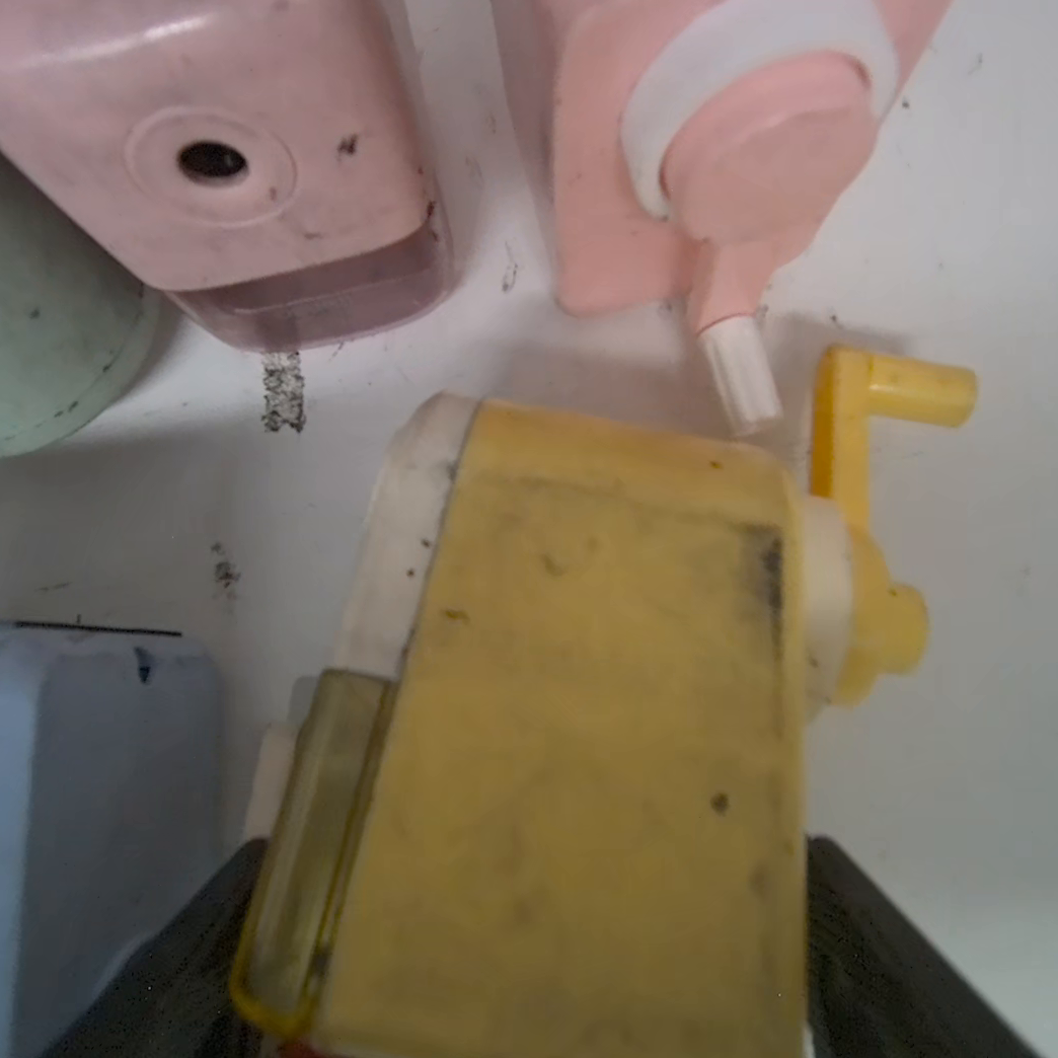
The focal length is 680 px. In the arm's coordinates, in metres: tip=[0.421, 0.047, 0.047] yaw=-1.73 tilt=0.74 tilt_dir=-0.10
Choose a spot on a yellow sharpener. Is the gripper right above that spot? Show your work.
Yellow sharpener: pixel (574, 707)
Where the gripper would land: (544, 874)
Offset right in the picture ~ 0.004 m
Offset up in the picture ~ 0.021 m
Picture right, in the arm's axes = (cos(yaw), sin(yaw)) = (cos(-1.73), sin(-1.73)) = (-0.159, -0.987)
Picture up, in the arm's axes = (-sin(yaw), cos(yaw)) = (0.987, -0.159)
Move = offset right * picture right + offset up * picture up = 0.004 * (-0.159, -0.987) + 0.021 * (0.987, -0.159) = (0.020, -0.007) m
Goal = tip + move = (0.421, 0.047) + (0.020, -0.007) = (0.441, 0.040) m
Distance to move = sqrt(0.020**2 + (-0.007)**2) = 0.021 m
Lined up (within 0.02 m)? 0.021 >= 0.02, so no
